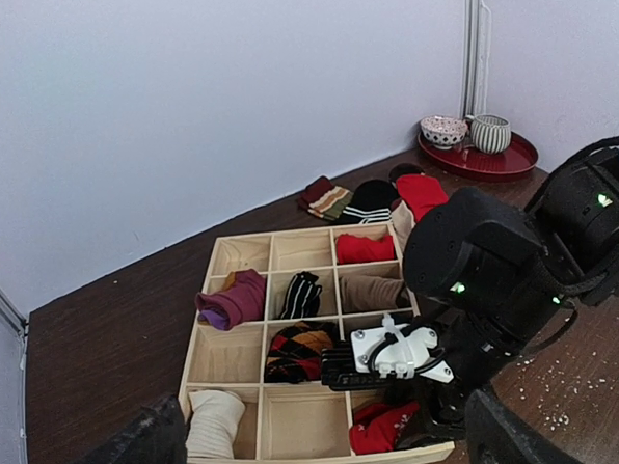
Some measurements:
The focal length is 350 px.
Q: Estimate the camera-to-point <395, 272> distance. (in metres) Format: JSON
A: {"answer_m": 0.451}
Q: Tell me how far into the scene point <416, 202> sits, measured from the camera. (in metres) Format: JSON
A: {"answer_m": 0.581}
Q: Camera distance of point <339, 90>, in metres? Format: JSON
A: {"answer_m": 0.661}
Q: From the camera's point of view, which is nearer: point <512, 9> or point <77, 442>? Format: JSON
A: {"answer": "point <77, 442>"}
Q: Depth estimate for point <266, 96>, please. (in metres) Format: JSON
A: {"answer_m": 0.591}
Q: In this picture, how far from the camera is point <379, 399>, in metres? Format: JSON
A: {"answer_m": 0.338}
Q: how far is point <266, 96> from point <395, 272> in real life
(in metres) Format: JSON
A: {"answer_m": 0.380}
